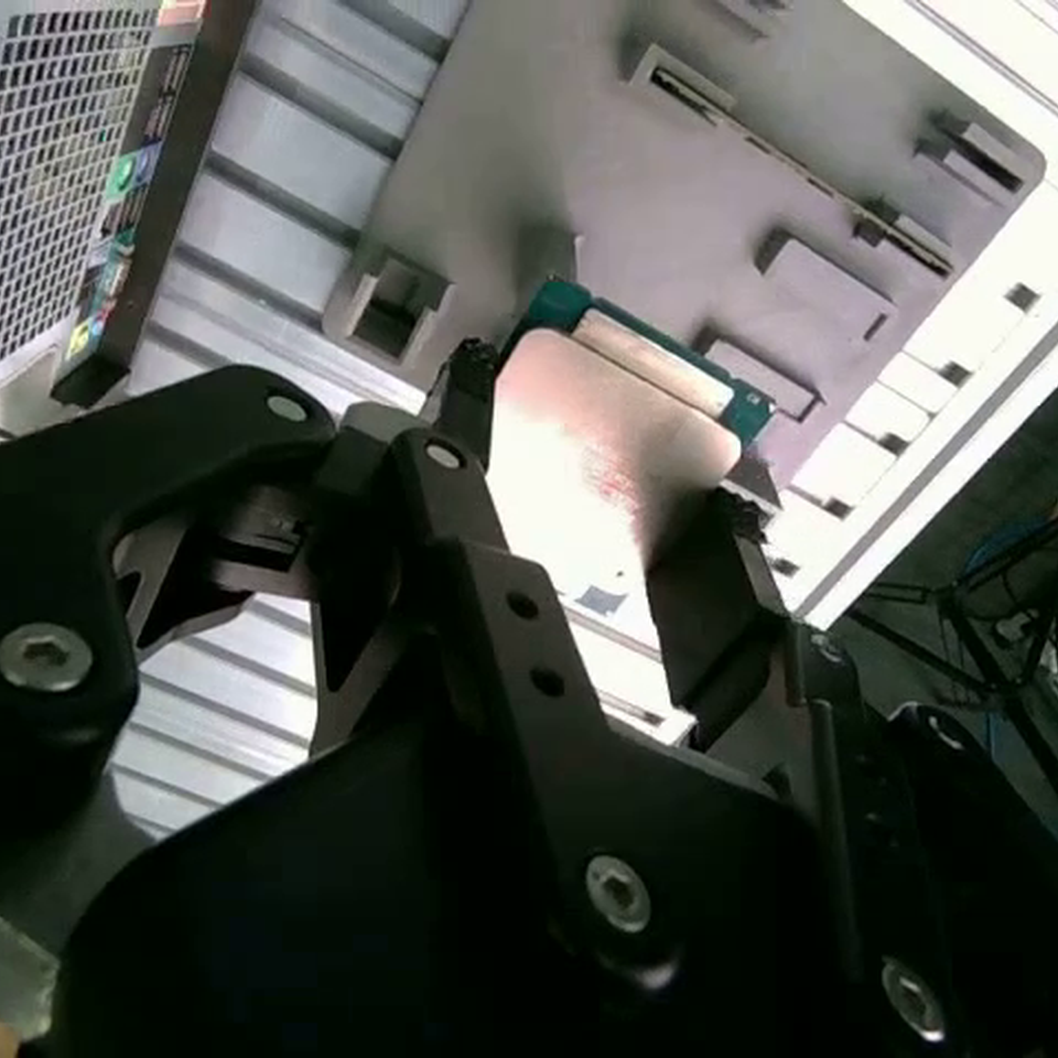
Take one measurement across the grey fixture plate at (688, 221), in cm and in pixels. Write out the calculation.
True span ≈ 21.6 cm
Edges: (428, 96), (912, 331)
Span in pixels = √((912 − 428)² + (331 − 96)²) = 538 px
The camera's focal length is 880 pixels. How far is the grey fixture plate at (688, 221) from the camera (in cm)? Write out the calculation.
Distance from the camera = focal length × true span ÷ span in pixels = 880 × 21.6 ÷ 538 = 35.3 cm
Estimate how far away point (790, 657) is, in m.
0.114
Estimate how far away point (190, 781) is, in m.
0.528
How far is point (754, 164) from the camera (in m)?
0.333
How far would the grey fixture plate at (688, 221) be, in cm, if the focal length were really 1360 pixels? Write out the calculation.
Distance from the camera = focal length × true span ÷ span in pixels = 1360 × 21.6 ÷ 538 = 54.6 cm
